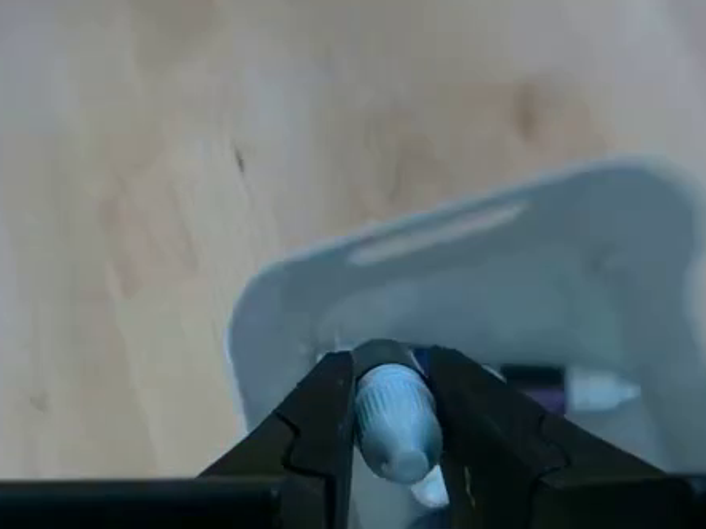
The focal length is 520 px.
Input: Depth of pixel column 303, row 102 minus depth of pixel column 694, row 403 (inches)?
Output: 2.1 inches
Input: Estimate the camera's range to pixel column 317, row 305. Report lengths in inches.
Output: 9.1 inches
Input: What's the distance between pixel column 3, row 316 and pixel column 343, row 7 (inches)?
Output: 9.3 inches
